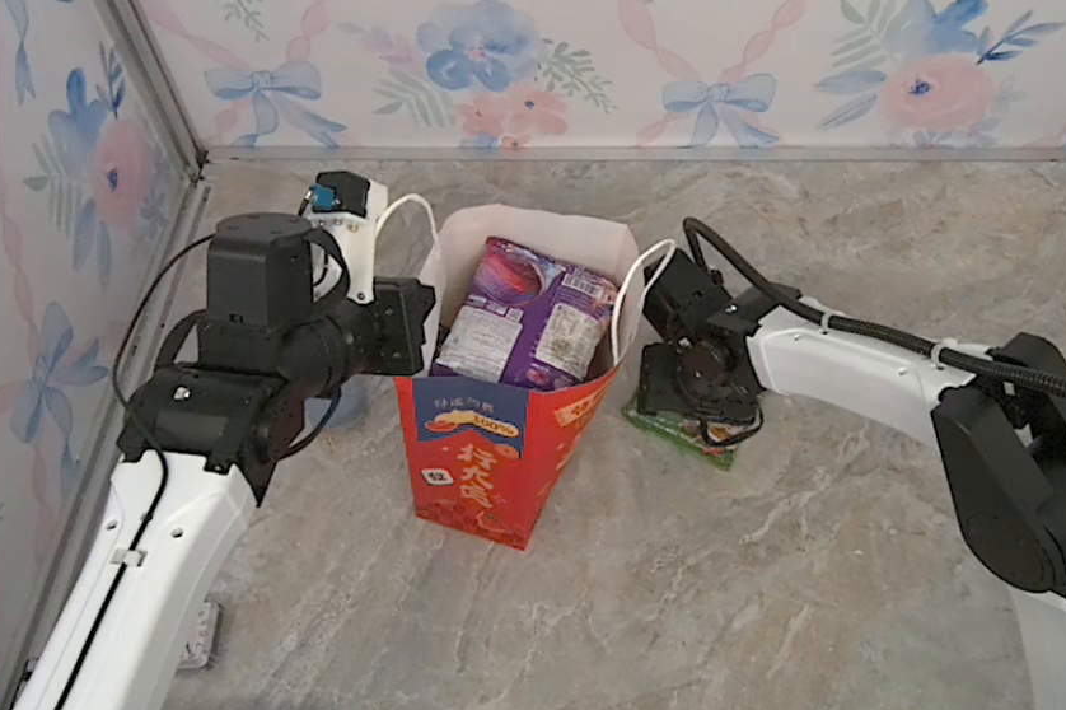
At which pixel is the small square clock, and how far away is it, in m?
(200, 645), 0.820 m
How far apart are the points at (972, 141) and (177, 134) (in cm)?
103.4
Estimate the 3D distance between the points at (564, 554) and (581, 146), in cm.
55.3
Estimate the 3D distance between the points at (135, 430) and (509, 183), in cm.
73.4
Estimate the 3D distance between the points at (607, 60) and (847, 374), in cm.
62.4
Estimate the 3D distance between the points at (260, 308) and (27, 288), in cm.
50.2
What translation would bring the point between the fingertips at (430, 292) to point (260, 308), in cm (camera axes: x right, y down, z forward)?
-6.4, 0.1, -21.6
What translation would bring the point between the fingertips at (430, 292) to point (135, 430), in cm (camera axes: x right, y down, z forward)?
-11.5, 6.4, -26.2
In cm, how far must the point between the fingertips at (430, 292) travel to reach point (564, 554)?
30.4
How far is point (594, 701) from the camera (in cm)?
82.0
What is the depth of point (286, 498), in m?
0.936
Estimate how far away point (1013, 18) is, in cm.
111.6
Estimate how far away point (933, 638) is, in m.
0.852
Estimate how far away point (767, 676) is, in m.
0.833
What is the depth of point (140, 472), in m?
0.494
